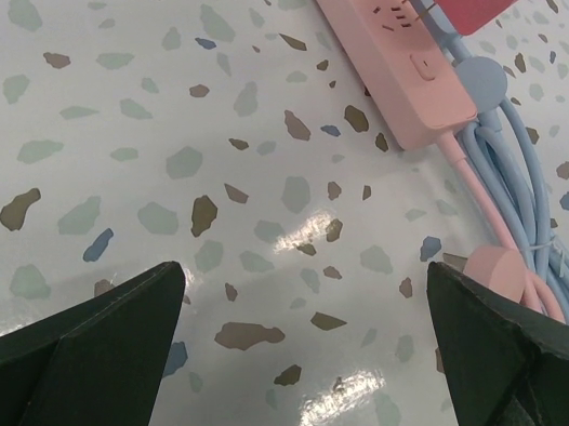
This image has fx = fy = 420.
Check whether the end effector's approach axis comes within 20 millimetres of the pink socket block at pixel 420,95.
no
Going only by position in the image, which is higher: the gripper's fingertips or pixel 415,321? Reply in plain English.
In the image, the gripper's fingertips appear higher than pixel 415,321.
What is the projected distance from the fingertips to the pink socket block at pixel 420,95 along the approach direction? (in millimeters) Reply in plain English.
Around 113 millimetres forward.
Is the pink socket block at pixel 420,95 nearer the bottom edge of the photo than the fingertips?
No.
